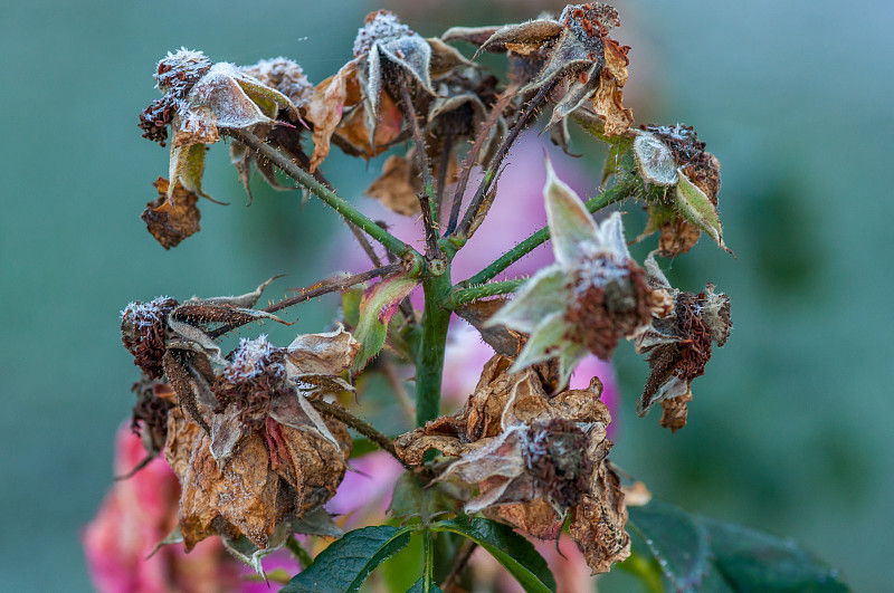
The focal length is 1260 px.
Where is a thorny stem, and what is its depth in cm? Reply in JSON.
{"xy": [320, 293], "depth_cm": 23.2}
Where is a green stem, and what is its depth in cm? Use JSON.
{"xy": [323, 193], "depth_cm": 24.0}
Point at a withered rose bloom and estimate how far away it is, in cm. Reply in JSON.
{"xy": [533, 458], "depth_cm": 22.1}
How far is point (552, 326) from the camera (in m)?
0.201
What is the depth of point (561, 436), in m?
0.222
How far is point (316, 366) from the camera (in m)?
0.233
